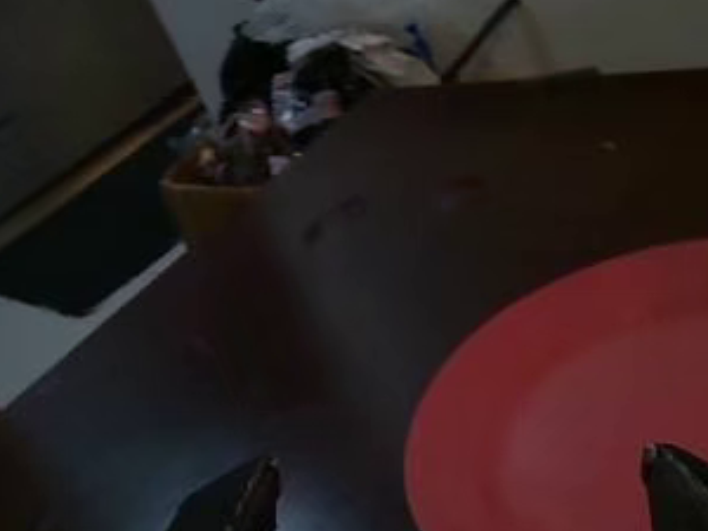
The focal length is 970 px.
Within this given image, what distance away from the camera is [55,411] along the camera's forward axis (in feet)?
1.904

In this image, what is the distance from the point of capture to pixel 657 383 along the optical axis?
39.3 centimetres

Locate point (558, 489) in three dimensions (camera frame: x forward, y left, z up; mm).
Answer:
(364, -79, -87)

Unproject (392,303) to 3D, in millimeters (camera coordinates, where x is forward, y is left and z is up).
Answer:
(533, -21, -21)

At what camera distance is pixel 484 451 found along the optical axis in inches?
15.43

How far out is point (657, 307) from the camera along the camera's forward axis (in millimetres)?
429

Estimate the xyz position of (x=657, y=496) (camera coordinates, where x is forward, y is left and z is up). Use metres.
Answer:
(0.102, -0.033, -0.025)

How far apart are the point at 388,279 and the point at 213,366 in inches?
4.45

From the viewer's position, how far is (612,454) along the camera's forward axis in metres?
0.369

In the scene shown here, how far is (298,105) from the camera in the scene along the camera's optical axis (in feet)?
5.396

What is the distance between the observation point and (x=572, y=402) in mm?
403

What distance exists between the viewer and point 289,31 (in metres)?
1.681

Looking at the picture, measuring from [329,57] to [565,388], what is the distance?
4.201ft

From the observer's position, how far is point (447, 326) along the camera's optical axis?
1.618ft

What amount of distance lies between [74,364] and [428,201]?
253mm
